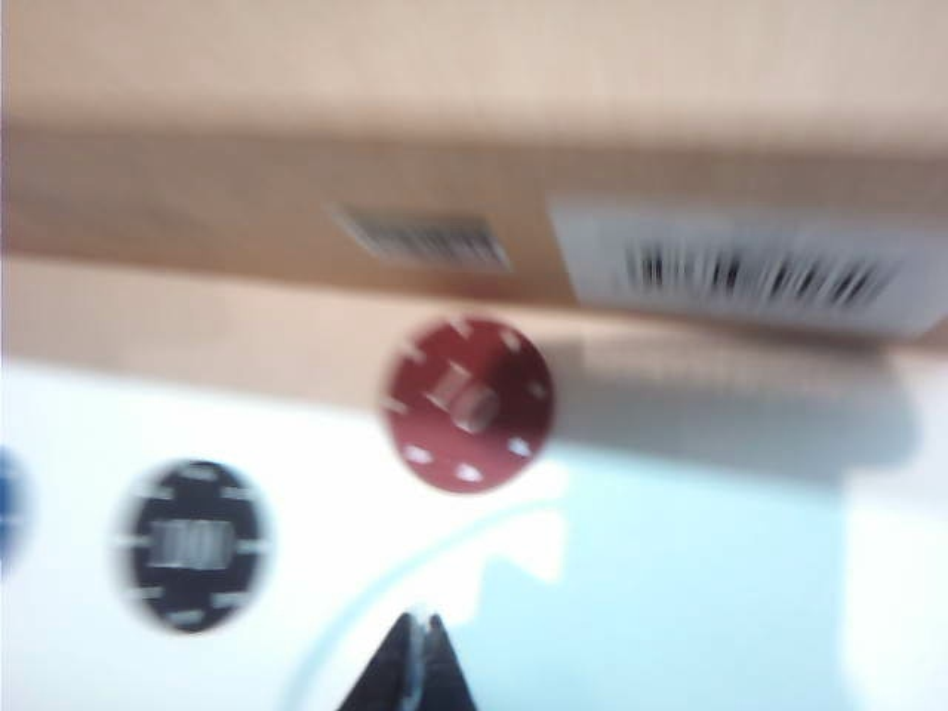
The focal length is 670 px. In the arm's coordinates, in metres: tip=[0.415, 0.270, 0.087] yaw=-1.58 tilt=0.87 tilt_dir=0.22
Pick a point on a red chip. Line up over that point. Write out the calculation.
Red chip: at (470, 402)
Spot straight below the gripper: (497, 599)
Error right in the image: about -0.005 m
Error up in the image: about 0.040 m
Image right, in the arm's axes = (cos(yaw), sin(yaw)) = (cos(-1.58), sin(-1.58)) = (-0.009, -1.000)
Image up, in the arm's axes = (-sin(yaw), cos(yaw)) = (1.000, -0.009)
Move = error right * image right + error up * image up = -0.005 * (-0.009, -1.000) + 0.040 * (1.000, -0.009) = (0.040, 0.005) m
Target = tip + move = (0.415, 0.270) + (0.040, 0.005) = (0.455, 0.275) m
Distance to move = sqrt(0.040^2 + 0.005^2) = 0.040 m
Lined up before the move (within 0.02 m)? 0.040 >= 0.02, so no
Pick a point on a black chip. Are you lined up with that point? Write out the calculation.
Black chip: at (194, 545)
Spot straight below the gripper: (497, 599)
Error right in the image: about -0.070 m
Error up in the image: about 0.009 m
Image right, in the arm's axes = (cos(yaw), sin(yaw)) = (cos(-1.58), sin(-1.58)) = (-0.009, -1.000)
Image up, in the arm's axes = (-sin(yaw), cos(yaw)) = (1.000, -0.009)
Move = error right * image right + error up * image up = -0.070 * (-0.009, -1.000) + 0.009 * (1.000, -0.009) = (0.010, 0.070) m
Target = tip + move = (0.415, 0.270) + (0.010, 0.070) = (0.425, 0.340) m
Distance to move = sqrt(0.010^2 + 0.070^2) = 0.071 m
Lined up (within 0.02 m)? 0.071 >= 0.02, so no
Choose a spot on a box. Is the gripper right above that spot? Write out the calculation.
Box: at (445, 177)
Spot straight below the gripper: (497, 599)
Error right in the image: about 0.008 m, ignoring height (the point only appears left of the landing spot because of the viewpoint)
Error up in the image: about 0.057 m
Image right, in the arm's axes = (cos(yaw), sin(yaw)) = (cos(-1.58), sin(-1.58)) = (-0.009, -1.000)
Image up, in the arm's axes = (-sin(yaw), cos(yaw)) = (1.000, -0.009)
Move = error right * image right + error up * image up = 0.008 * (-0.009, -1.000) + 0.057 * (1.000, -0.009) = (0.057, -0.009) m
Target = tip + move = (0.415, 0.270) + (0.057, -0.009) = (0.472, 0.261) m
Distance to move = sqrt(0.057^2 + (-0.009)^2) = 0.058 m
Lined up (within 0.02 m)? 0.058 >= 0.02, so no
